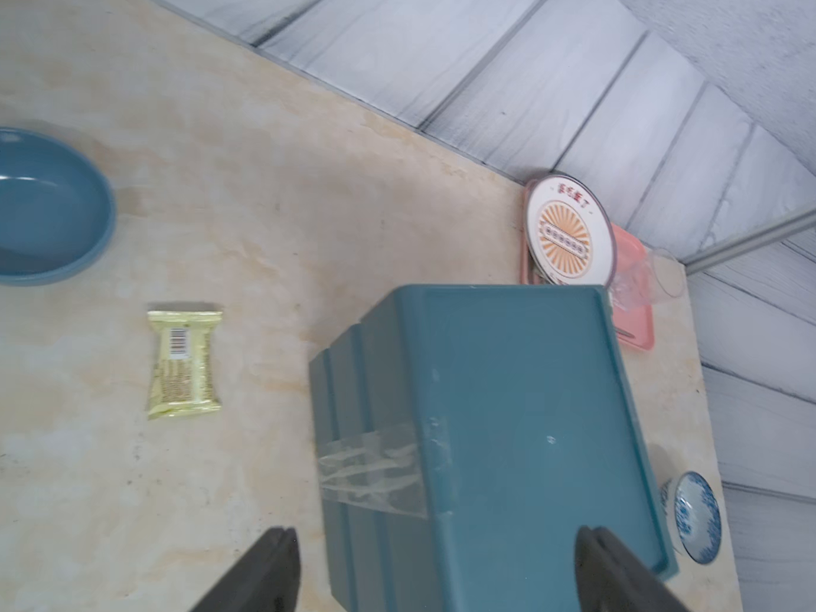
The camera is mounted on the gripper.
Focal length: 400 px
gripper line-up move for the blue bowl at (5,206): Left by 336 millimeters and up by 16 millimeters
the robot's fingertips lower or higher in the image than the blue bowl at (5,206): Lower
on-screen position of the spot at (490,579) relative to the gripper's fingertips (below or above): Below
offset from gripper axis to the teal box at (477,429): Right by 31 millimeters and down by 71 millimeters
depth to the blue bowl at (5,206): 318 millimeters
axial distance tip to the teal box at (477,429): 112 millimeters
